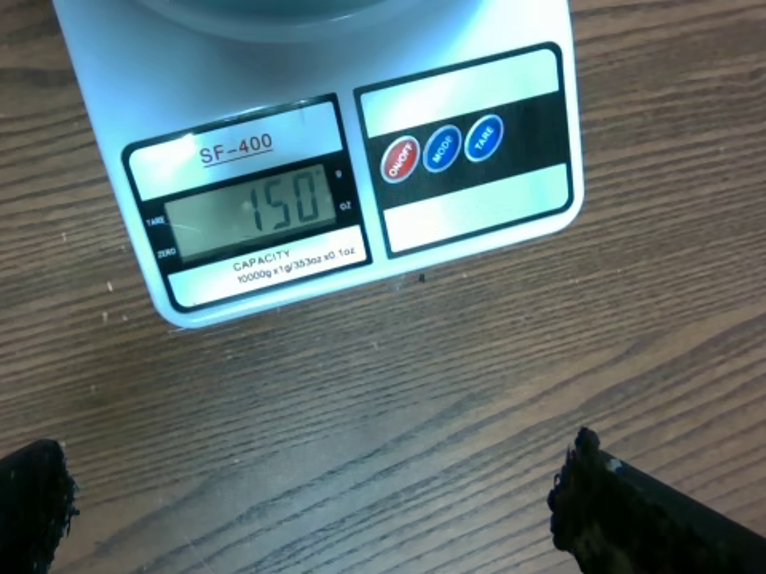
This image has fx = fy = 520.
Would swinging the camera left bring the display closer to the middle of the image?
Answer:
yes
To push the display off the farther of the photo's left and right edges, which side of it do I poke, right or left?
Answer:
left
